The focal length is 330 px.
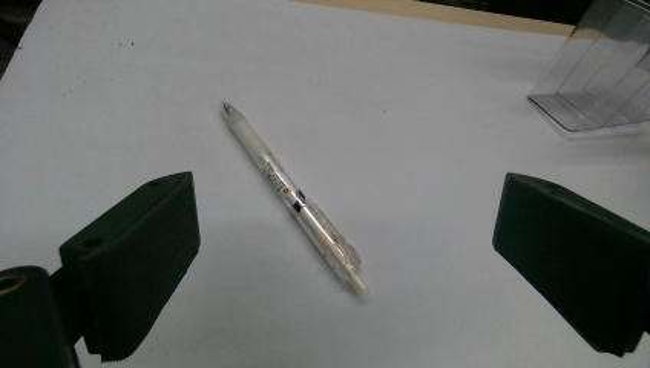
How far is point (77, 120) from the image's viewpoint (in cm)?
19.5

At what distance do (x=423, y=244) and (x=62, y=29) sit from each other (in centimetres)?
29.2

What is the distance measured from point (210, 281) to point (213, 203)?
45mm

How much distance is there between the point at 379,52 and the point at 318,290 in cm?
24.5

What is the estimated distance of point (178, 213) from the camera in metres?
0.082

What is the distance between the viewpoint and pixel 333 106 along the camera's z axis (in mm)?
257

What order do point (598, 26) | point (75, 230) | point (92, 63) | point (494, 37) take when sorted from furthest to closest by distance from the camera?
point (494, 37)
point (598, 26)
point (92, 63)
point (75, 230)

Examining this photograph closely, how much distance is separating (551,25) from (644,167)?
0.354m

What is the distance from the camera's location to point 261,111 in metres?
0.236

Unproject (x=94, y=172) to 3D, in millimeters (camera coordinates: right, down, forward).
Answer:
(-124, -6, 178)

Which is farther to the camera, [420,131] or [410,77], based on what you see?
[410,77]

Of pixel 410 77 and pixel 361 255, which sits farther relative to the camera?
pixel 410 77

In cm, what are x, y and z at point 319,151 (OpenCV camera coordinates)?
(-0.3, -2.2, 22.5)

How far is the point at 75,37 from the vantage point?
23.6cm

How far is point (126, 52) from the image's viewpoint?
0.240m

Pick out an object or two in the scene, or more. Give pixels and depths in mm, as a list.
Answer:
- slim translucent white pen (293, 197): 187 mm

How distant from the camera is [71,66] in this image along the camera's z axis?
0.219 metres

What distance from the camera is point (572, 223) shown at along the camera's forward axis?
0.250ft
